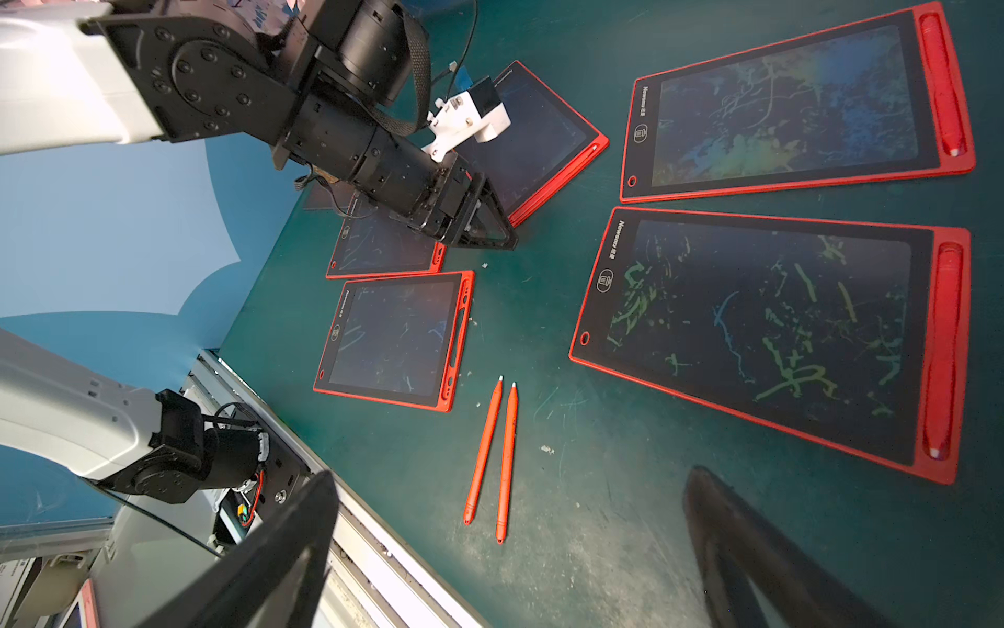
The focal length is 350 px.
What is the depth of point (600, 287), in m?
0.32
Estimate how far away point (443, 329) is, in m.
0.39
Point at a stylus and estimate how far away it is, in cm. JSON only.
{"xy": [497, 395], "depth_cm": 33.2}
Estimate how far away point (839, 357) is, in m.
0.23
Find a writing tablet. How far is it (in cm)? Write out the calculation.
Pixel: (786, 321)
Edge pixels: (762, 424), (780, 218)
Apparent size = sqrt((780 - 762)**2 + (424 - 218)**2) = 207 px
Physical size ~ 14.4 cm
Depth = focal length * physical size / apparent size = 350 * 14.4 / 207 = 24.3 cm
